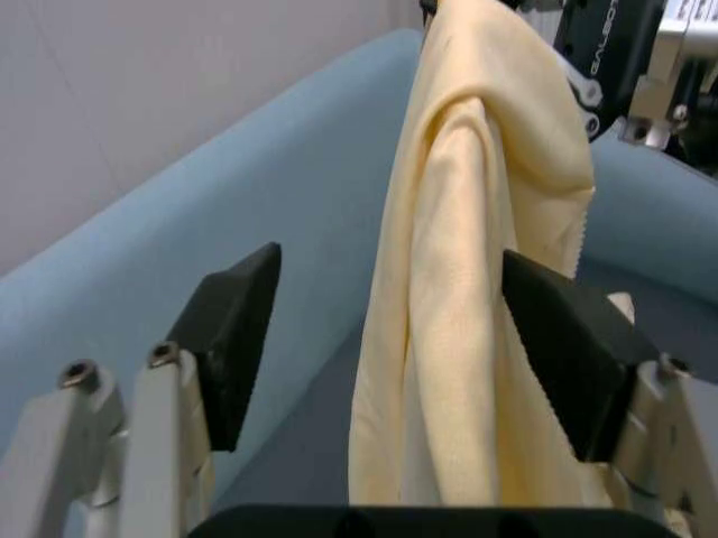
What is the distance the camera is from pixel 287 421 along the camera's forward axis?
2.244ft

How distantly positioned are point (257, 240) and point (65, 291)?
0.261 meters

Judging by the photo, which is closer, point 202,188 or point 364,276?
point 202,188

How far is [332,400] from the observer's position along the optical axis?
684 millimetres

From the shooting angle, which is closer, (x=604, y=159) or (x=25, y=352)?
(x=25, y=352)

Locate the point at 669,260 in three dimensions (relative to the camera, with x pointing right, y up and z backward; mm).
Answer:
(519, 12, -592)

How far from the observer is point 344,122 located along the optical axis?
70.2 cm

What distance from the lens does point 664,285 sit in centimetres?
60.8

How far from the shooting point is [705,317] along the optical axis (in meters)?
0.564

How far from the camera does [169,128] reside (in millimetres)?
582

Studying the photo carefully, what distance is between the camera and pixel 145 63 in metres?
0.530

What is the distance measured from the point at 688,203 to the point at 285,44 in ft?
2.305

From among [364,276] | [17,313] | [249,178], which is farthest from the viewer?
[364,276]

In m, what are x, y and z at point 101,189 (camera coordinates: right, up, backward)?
(-0.378, 0.090, -0.537)

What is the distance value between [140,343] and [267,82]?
0.405 meters

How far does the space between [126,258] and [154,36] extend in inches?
9.78

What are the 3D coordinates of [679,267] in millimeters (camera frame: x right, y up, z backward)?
(530, 4, -587)

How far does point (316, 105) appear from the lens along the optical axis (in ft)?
2.168

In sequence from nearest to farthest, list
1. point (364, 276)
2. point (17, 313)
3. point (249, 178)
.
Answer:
point (17, 313) < point (249, 178) < point (364, 276)

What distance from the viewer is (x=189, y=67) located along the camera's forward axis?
0.574 metres

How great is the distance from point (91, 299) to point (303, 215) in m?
0.336

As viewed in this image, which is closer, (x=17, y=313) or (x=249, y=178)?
(x=17, y=313)

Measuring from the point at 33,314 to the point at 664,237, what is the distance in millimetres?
908
